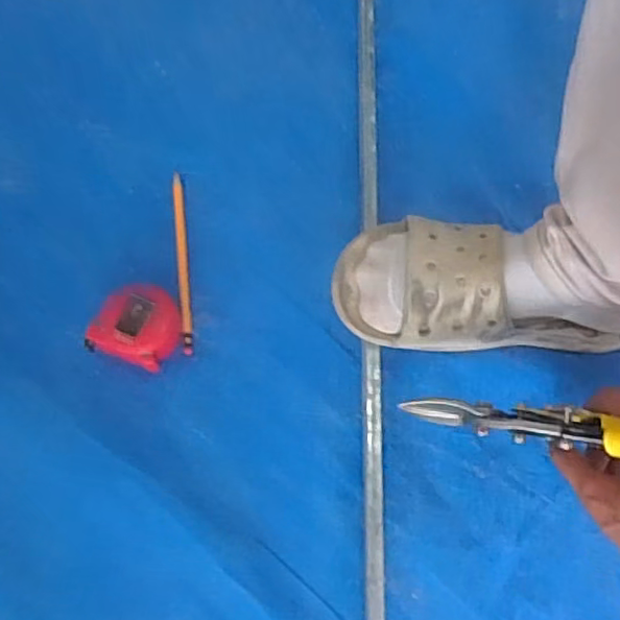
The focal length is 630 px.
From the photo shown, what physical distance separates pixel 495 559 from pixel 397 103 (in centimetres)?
43.0

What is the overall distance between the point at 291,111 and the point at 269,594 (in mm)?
439

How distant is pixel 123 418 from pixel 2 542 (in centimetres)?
12.4

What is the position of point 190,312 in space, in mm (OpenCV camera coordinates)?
(-102, 2, 538)

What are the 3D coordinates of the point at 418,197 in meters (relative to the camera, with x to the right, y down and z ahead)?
(0.101, -0.105, 0.588)

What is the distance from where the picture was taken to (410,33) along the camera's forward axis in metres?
0.67

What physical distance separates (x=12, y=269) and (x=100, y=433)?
169 mm

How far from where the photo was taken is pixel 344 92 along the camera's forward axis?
63.5 cm

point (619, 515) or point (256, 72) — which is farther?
point (256, 72)

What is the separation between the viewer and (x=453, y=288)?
477 mm

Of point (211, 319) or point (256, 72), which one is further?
point (256, 72)

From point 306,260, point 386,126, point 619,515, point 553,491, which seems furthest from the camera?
point 386,126

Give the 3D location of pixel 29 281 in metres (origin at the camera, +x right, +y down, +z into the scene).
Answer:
(-0.240, -0.025, 0.540)

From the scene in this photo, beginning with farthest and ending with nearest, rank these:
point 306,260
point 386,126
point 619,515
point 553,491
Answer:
point 386,126 → point 306,260 → point 553,491 → point 619,515

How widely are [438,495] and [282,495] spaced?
0.404ft

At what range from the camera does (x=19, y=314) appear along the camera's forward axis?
528mm

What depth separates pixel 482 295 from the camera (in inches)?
18.56

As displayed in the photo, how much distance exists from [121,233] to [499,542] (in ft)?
1.33

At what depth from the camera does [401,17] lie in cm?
67.3

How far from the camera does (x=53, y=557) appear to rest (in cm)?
47.0

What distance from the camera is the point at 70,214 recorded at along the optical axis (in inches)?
22.49

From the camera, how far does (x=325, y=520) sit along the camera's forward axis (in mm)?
484

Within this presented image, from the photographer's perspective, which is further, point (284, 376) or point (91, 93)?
point (91, 93)
